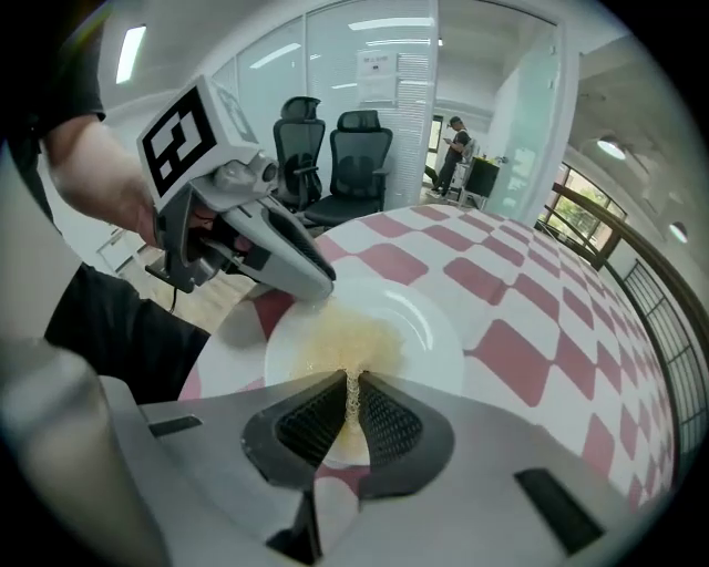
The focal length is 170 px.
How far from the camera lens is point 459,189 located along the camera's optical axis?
2.69 m

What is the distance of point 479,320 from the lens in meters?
0.15

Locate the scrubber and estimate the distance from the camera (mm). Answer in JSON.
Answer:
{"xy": [352, 401], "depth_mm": 102}

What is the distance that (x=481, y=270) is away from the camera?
20.4 cm

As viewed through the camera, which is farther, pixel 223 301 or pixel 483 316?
pixel 223 301

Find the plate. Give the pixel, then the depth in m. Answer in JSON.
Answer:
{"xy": [427, 322], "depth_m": 0.141}

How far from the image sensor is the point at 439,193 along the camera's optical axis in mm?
2865

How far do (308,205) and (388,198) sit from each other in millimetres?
757

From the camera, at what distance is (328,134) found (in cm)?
119.3

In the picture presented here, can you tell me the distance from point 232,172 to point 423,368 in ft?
0.68

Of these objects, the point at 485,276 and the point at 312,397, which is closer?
the point at 312,397

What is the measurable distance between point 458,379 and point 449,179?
11.964ft

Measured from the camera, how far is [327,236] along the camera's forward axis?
0.27 m

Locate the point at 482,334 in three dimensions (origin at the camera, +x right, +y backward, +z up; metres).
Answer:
(0.124, -0.136, -0.048)

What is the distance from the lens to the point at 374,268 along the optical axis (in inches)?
8.11

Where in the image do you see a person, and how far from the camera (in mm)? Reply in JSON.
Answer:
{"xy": [454, 143], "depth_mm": 2086}

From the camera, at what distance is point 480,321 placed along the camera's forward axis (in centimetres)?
14.7

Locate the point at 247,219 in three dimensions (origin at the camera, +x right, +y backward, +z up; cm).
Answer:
(-7.3, -9.7, 4.5)

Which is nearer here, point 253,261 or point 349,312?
point 253,261

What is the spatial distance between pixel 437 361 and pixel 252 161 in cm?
22.6
